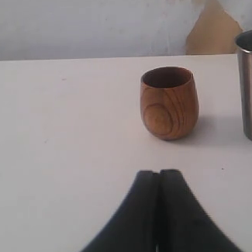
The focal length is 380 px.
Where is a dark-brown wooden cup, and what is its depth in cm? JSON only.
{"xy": [169, 102], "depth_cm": 44.3}
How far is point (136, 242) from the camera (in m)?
0.076
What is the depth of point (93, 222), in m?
0.369
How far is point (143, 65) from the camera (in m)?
0.717
